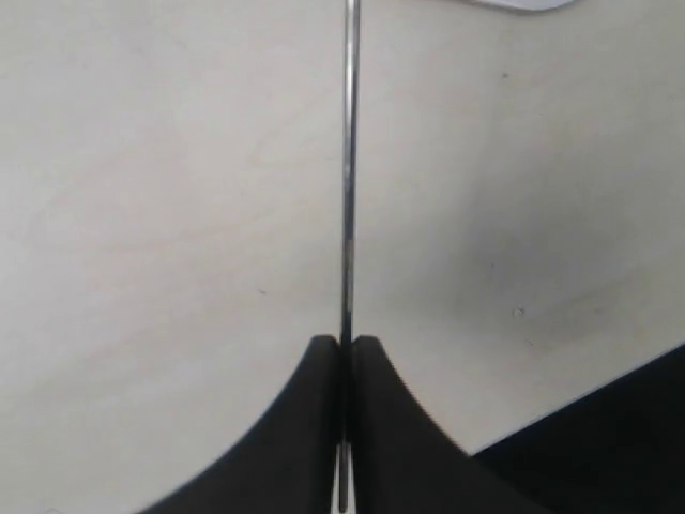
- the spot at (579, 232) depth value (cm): 21.4
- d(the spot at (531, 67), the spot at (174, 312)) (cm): 15.5
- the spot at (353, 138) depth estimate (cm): 18.3
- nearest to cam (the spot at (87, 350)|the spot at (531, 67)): spot at (87, 350)
